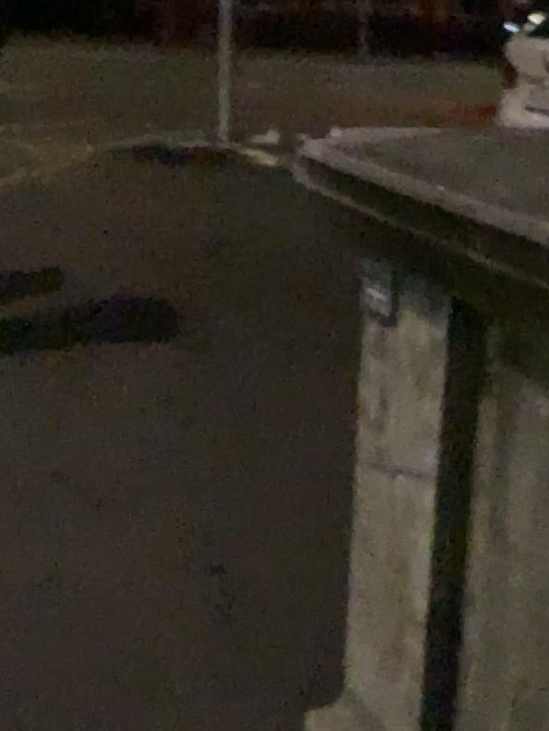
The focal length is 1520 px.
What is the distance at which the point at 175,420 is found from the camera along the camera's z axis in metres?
4.43

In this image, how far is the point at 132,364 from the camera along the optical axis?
16.4ft

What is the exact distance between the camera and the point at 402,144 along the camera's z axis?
6.03 ft

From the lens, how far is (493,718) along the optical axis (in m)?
1.82

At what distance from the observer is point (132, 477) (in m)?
3.94

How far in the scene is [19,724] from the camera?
8.58 ft

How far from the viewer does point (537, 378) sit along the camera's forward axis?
1629 millimetres

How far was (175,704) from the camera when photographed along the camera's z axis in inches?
106
